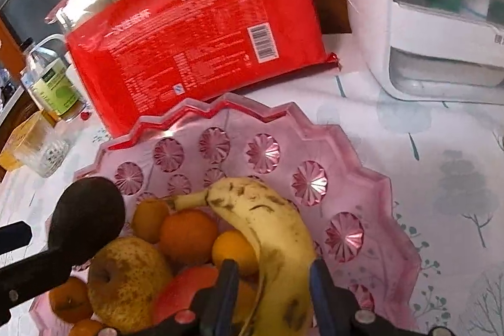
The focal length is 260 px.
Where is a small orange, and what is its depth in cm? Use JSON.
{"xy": [187, 233], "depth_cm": 17.7}
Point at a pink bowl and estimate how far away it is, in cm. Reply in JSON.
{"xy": [180, 152], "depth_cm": 21.0}
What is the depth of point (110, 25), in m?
0.188
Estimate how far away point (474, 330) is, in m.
0.134
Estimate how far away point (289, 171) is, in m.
0.182
